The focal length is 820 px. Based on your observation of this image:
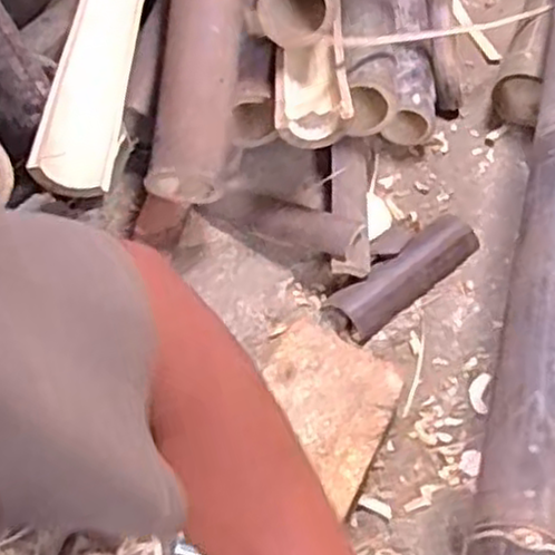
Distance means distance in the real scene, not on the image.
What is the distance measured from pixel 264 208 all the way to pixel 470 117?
30.8cm

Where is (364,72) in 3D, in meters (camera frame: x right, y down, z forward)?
(0.097, -0.227, 0.878)

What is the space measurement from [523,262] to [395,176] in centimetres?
28.9

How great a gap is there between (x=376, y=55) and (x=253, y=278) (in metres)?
0.285

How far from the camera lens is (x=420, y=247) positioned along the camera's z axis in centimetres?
85.8

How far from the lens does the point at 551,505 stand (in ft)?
1.758

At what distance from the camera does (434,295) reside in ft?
2.750

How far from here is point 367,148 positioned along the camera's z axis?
3.201 ft

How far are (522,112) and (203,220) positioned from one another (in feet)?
1.393

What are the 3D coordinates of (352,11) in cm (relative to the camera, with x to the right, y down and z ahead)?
(9.1, -32.1, 94.7)

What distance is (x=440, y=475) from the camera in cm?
72.1

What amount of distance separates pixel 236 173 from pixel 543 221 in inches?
14.35

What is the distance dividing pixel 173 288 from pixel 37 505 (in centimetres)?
14.0

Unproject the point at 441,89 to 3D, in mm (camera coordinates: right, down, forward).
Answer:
(208, -237, 999)

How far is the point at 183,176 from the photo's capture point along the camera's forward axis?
31.55 inches

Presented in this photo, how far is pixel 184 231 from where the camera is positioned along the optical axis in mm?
870

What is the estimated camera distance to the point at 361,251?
825 mm

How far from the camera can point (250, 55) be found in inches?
35.26
